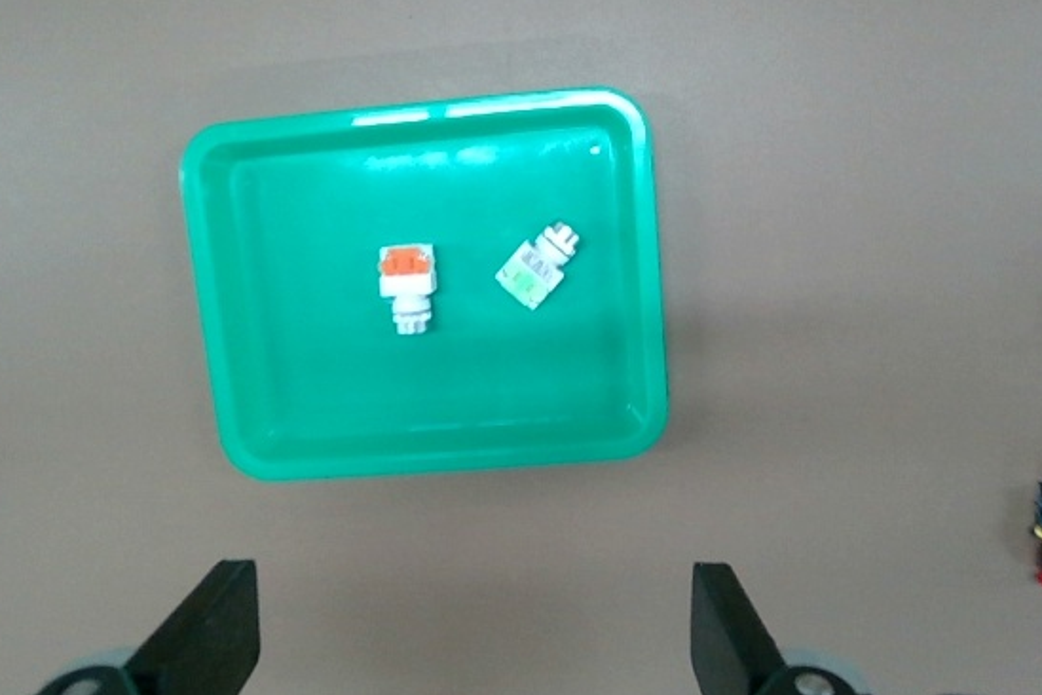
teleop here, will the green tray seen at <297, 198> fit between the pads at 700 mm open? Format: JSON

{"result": true}

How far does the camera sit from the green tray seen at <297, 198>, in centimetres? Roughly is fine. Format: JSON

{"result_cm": 55}

